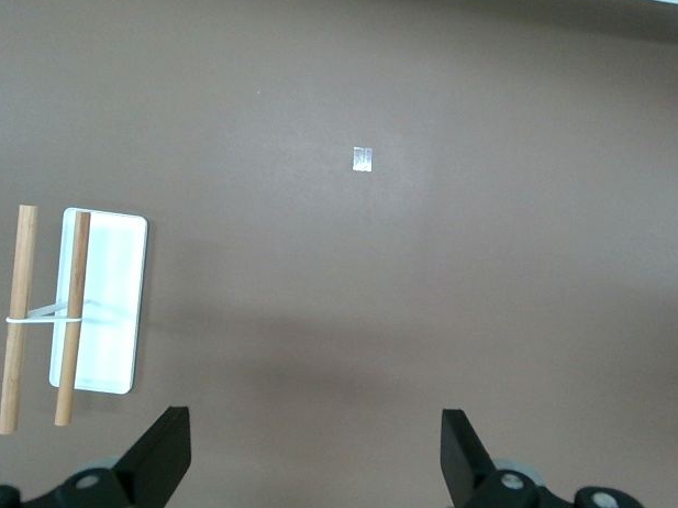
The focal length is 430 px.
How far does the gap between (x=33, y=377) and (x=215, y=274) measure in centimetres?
28.6

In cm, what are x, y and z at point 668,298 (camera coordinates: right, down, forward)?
(46.5, 6.3, 58.9)

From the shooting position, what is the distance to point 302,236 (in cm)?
57.3

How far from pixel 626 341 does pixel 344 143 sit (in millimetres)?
483

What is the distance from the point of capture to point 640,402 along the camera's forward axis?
0.597 m

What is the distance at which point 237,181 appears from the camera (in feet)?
1.858

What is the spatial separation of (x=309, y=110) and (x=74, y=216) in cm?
34.0

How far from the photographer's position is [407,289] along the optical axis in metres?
0.580

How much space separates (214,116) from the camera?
561 mm

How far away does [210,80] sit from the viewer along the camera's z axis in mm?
558

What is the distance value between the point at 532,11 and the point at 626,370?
0.512 meters

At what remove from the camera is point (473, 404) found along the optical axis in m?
0.592

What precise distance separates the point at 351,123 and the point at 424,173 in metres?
0.118

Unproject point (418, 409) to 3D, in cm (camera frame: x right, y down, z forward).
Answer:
(11.0, 21.7, 59.0)

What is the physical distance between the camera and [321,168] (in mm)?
568

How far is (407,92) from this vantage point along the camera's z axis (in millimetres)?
565

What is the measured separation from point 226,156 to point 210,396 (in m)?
0.325

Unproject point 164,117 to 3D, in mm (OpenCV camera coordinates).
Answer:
(-229, -180, 559)
